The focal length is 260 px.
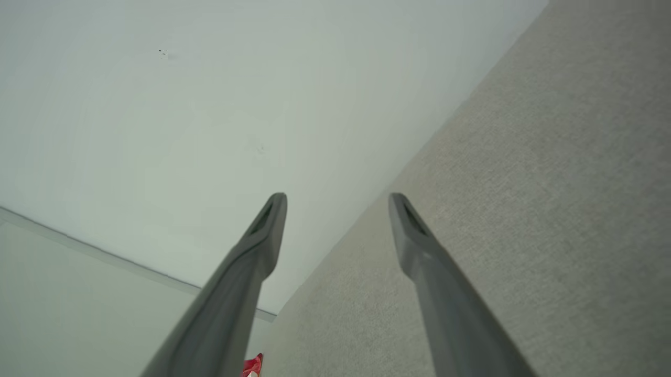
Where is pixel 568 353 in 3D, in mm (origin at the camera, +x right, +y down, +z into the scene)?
(131, 93, 134)

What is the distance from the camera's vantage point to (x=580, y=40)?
224mm

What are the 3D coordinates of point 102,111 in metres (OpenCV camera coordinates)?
(-0.579, -0.188, 0.616)

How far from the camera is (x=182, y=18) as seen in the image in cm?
49.3

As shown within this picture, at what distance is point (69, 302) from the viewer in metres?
0.74

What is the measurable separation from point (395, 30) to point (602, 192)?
1.437 ft

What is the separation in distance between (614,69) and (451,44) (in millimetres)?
343

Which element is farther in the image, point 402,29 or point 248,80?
point 248,80

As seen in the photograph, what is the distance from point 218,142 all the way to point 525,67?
0.62 m

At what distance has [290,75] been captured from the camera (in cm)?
53.3

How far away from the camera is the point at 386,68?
50.8 cm

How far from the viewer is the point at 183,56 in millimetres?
532

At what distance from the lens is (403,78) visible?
51.4 cm

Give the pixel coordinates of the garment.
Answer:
(253,366)

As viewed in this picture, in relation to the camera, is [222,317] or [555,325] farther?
[555,325]

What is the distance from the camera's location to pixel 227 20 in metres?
0.49

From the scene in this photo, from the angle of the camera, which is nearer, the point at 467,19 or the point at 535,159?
the point at 535,159
